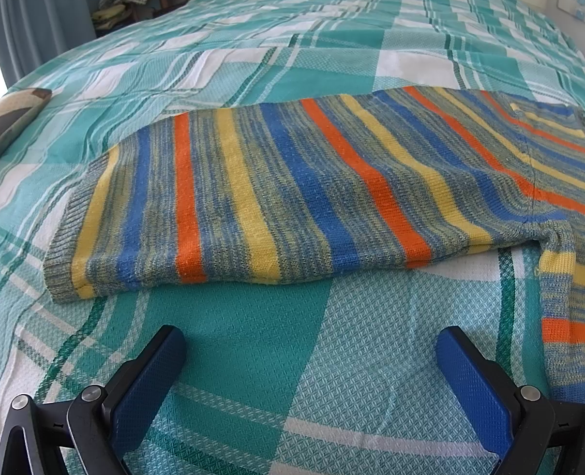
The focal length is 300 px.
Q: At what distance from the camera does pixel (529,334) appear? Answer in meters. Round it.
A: 0.08 metres.
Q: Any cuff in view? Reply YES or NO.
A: YES.
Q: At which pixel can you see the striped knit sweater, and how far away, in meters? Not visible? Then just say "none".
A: (295,194), 0.12 metres
